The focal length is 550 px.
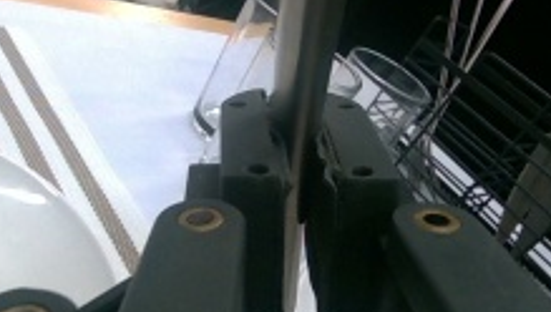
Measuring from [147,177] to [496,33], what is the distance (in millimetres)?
1219

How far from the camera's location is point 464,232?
7.5 cm

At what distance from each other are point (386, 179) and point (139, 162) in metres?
0.274

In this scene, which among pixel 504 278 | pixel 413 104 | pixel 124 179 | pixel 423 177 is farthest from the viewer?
pixel 423 177

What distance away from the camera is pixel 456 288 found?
64 millimetres

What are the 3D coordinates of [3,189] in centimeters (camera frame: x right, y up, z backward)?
(-12.9, -1.6, -25.2)

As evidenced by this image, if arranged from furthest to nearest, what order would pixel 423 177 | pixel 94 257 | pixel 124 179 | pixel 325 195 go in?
pixel 423 177
pixel 124 179
pixel 94 257
pixel 325 195

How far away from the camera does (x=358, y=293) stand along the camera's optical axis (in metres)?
0.089

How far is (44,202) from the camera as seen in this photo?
252 millimetres

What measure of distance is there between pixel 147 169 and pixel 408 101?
17.0 cm

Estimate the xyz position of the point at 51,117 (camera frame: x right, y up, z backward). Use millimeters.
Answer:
(-138, 24, -329)

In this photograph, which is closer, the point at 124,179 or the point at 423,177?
the point at 124,179

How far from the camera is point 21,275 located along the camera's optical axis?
0.766 ft

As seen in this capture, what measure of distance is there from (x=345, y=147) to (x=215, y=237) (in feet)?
0.106

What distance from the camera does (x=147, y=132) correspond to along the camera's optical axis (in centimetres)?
36.9

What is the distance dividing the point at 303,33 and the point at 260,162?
21 millimetres

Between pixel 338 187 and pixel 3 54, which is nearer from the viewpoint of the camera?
pixel 338 187

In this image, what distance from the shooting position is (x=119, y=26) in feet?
1.564

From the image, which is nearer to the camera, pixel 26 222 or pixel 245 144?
pixel 245 144

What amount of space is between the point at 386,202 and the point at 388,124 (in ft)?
0.913

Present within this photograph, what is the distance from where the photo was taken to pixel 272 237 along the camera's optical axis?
0.281 feet

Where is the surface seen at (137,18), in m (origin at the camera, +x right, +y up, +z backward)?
(-0.144, 0.143, -0.558)

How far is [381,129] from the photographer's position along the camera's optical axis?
0.356m
